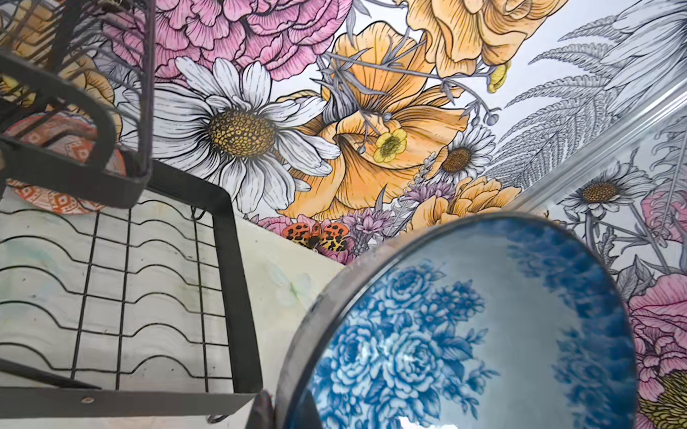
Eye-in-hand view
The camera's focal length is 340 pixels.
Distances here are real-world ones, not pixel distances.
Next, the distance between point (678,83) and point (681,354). It's about 41.5 centimeters.
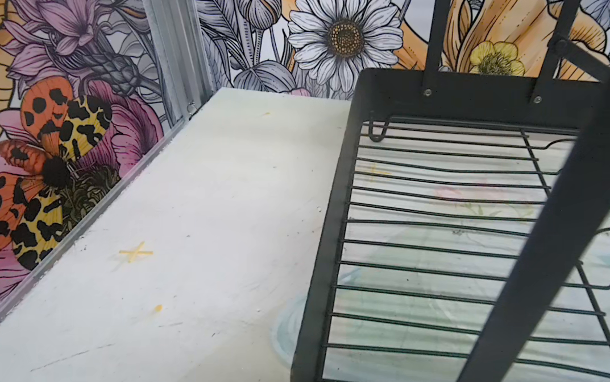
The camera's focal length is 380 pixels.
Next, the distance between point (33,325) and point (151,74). It's about 27.9 centimeters.
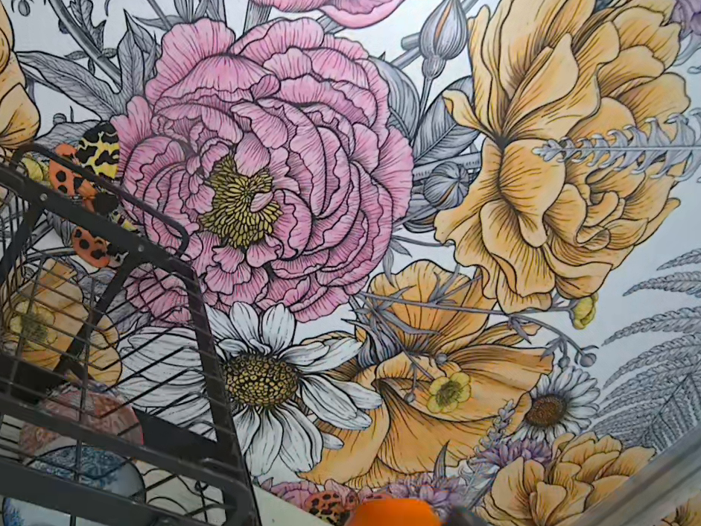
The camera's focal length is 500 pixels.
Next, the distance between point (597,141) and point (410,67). It's about 22.8 centimeters.
